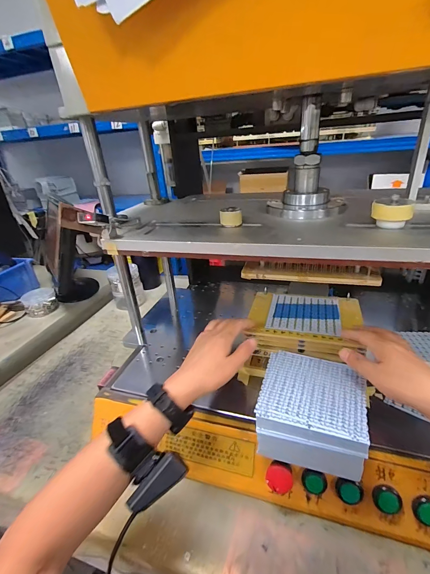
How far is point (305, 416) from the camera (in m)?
0.35
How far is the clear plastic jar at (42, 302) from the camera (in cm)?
97.4
